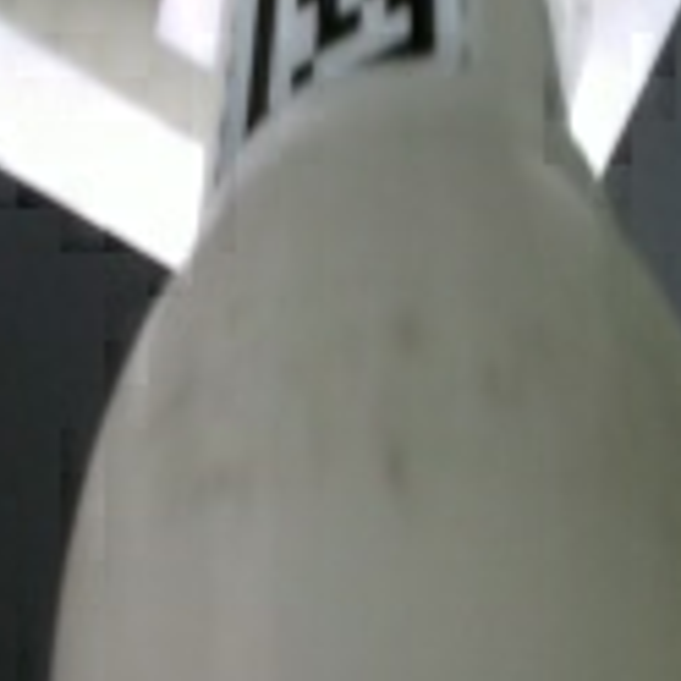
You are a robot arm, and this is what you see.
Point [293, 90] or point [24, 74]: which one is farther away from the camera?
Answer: point [24, 74]
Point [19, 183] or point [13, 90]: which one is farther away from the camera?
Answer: point [19, 183]
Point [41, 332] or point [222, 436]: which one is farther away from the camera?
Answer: point [41, 332]
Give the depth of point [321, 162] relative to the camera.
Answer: 70 millimetres
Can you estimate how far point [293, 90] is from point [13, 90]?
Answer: 104 millimetres
